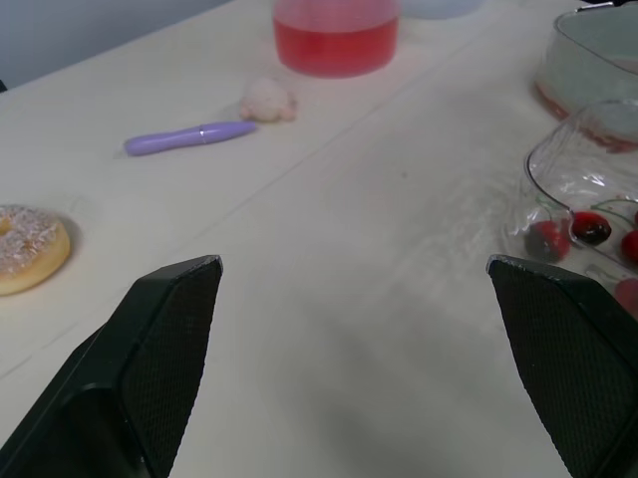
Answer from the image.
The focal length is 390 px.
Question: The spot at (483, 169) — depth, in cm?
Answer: 36.1 cm.

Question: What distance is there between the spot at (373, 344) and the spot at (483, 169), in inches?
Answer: 8.1 in.

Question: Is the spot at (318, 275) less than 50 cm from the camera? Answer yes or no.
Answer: Yes.

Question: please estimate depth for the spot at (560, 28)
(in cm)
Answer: 39.2 cm.

